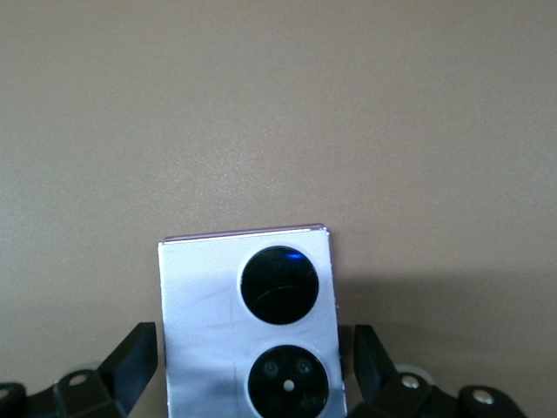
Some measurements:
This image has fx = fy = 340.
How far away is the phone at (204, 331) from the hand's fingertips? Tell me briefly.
Estimated at 3.5 centimeters.

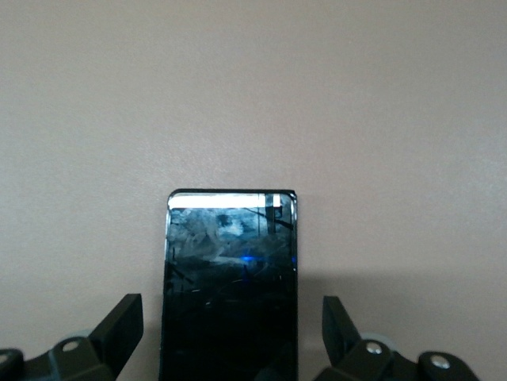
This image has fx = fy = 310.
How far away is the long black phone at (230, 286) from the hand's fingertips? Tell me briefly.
Estimated at 1.2 centimeters.

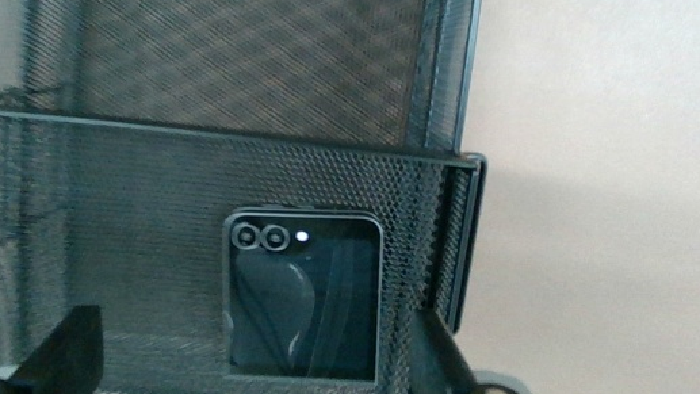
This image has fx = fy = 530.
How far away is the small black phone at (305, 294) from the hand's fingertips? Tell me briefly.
Estimated at 7.8 centimeters.

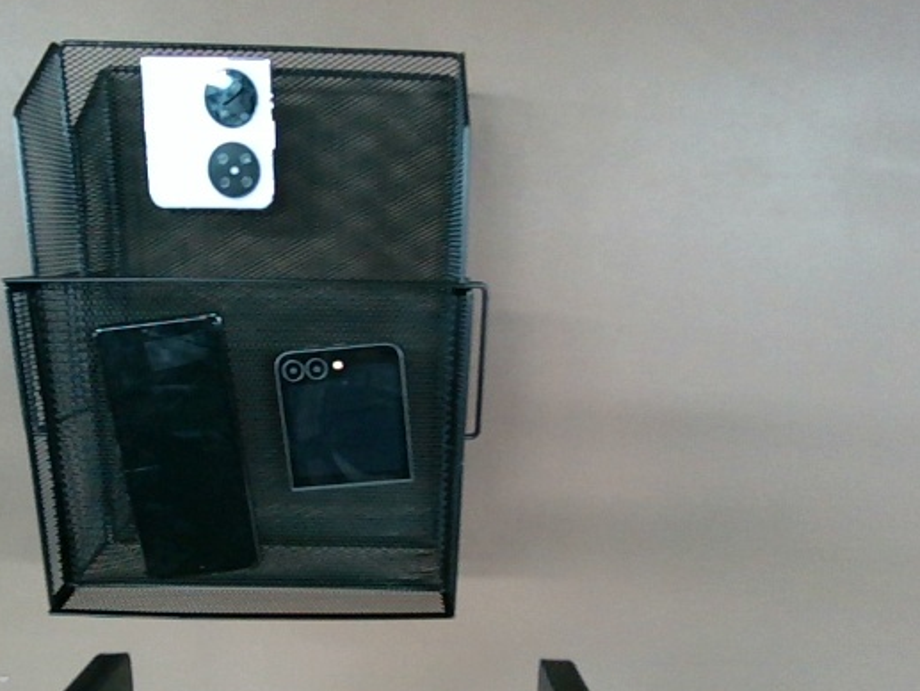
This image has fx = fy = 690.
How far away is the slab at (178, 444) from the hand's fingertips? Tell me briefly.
Estimated at 26.2 centimeters.

